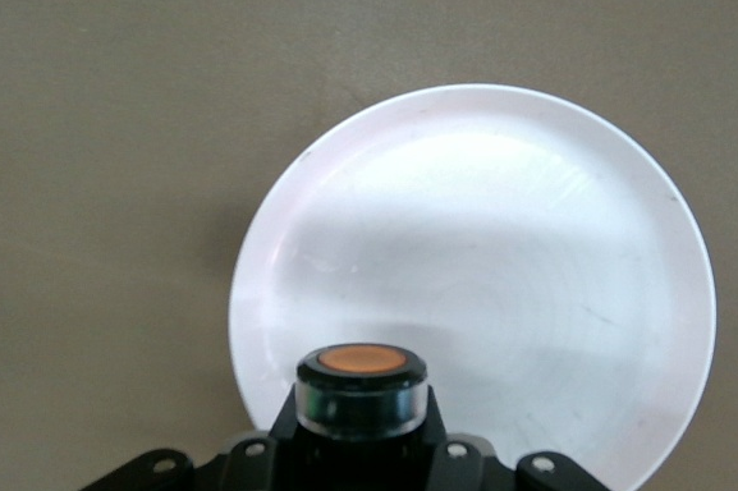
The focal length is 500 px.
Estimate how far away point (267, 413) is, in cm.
19.8
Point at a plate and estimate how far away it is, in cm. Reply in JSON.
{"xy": [480, 226], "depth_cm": 19.2}
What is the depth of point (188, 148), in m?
0.200
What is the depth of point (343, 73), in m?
0.194
